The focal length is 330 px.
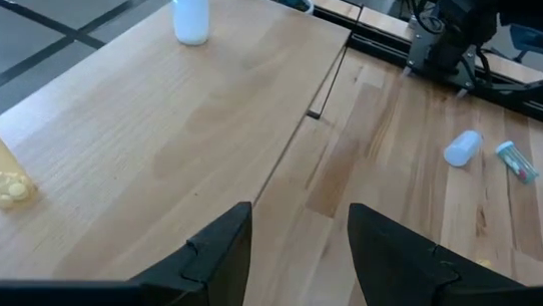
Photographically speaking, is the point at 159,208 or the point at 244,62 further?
the point at 244,62

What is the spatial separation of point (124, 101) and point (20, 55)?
1.95 metres

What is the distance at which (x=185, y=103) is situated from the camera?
0.27 m

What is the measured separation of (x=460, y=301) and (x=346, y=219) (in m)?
0.35

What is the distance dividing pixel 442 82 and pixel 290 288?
0.48m

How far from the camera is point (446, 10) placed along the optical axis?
54.2cm

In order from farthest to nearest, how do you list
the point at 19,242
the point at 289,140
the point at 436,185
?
1. the point at 436,185
2. the point at 289,140
3. the point at 19,242

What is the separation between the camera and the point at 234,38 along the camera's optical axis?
341 millimetres

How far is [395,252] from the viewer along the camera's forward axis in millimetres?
74

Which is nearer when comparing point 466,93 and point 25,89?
point 466,93

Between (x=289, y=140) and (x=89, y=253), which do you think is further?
(x=289, y=140)

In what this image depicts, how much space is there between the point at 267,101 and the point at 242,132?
4.4 cm

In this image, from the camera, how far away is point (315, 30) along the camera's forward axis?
37.6 cm

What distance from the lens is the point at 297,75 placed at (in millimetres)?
317

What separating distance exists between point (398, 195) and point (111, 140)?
348 mm

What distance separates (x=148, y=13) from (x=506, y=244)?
2300mm

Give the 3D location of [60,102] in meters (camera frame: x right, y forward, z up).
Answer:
(-0.164, 0.254, 0.039)

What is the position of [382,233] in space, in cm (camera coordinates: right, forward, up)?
(2.8, 8.1, -2.0)

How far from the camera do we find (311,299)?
326 millimetres

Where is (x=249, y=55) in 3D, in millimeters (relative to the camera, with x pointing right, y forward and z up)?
(-21, 326, 96)

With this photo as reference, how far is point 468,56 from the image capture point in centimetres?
58.2

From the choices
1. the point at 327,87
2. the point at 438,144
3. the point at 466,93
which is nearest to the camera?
the point at 438,144

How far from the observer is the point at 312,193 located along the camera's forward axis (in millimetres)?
410
